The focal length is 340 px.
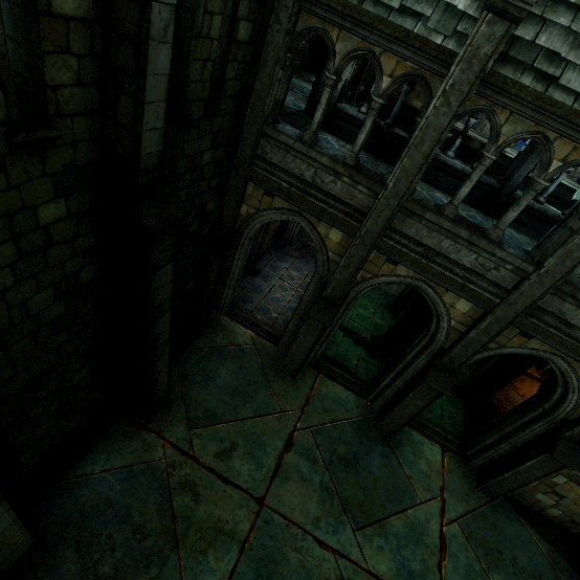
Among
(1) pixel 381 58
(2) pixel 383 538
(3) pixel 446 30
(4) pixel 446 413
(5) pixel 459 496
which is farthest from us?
(4) pixel 446 413

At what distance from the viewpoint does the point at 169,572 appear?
6.06 m

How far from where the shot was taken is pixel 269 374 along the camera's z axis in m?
9.78

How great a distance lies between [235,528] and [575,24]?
34.4ft

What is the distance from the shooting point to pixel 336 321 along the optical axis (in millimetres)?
8999

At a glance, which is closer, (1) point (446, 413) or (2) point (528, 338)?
(2) point (528, 338)

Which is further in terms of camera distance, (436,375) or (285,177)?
(436,375)

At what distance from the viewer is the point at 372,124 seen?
6354 millimetres

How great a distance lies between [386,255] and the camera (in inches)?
291

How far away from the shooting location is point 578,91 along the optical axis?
4.88 meters

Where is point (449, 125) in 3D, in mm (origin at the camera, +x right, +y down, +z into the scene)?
(2650, -2737, 5499)

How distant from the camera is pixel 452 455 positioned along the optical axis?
9.95 meters

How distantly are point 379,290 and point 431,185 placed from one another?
5363mm

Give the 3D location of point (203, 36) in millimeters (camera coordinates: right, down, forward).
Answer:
(-1222, -3595, 4693)

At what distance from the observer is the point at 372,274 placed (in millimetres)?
7803

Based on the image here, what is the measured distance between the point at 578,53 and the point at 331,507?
9579mm

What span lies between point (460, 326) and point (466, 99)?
4641 mm

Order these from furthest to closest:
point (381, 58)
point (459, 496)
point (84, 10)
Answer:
point (459, 496) > point (381, 58) > point (84, 10)

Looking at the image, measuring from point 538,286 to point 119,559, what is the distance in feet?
29.7

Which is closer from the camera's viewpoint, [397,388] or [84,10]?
[84,10]

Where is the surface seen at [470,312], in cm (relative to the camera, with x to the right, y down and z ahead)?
(398, 49, 736)

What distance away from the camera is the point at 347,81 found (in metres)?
10.8

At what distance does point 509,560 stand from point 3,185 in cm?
1231
